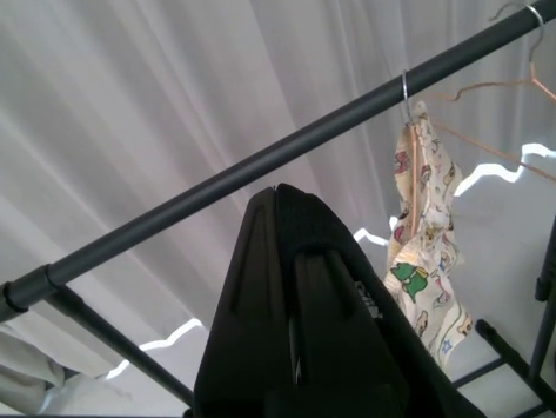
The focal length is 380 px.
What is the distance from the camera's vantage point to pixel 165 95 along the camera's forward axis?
1.027 m

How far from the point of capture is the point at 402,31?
3.763 feet

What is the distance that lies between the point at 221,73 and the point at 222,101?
83 mm

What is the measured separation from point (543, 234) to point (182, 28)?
4.661 feet

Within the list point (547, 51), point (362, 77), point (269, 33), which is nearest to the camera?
point (269, 33)

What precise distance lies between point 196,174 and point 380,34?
0.687 metres

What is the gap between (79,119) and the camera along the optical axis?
38.14 inches

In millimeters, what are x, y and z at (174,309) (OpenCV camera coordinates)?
(-429, 418, 1538)

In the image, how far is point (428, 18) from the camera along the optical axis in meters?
1.154

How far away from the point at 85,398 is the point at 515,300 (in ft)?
5.655

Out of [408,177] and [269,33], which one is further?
[269,33]

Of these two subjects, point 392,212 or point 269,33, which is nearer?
point 269,33

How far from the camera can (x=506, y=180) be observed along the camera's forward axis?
1.662 metres

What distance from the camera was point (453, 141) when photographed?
1.511 metres

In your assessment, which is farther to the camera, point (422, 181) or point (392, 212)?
point (392, 212)

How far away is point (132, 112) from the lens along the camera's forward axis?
1.011 meters

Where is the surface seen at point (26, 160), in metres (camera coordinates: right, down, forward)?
(-0.680, -0.130, 0.965)

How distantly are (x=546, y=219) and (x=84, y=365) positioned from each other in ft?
6.179

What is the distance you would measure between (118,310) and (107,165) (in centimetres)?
63.9

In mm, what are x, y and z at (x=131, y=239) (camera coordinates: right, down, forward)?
(-166, 35, 415)

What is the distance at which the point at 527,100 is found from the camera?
155.5cm

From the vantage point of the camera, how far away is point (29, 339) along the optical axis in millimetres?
1275

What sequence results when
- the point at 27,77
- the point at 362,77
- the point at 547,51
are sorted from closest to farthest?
the point at 27,77, the point at 362,77, the point at 547,51
